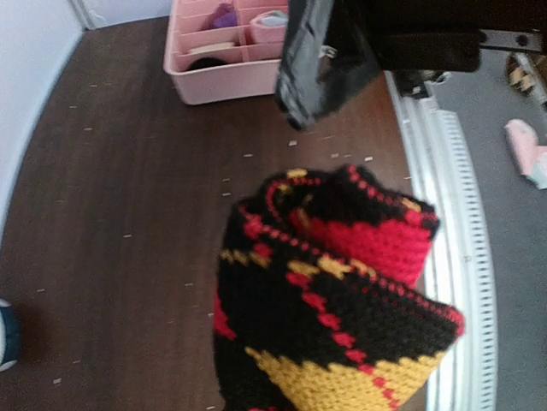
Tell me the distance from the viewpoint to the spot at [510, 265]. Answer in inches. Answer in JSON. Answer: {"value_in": 14.5}
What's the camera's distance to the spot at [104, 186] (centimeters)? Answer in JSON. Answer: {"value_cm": 38.9}
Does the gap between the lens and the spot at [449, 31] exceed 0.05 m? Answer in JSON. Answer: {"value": true}
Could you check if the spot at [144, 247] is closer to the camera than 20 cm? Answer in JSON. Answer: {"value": false}
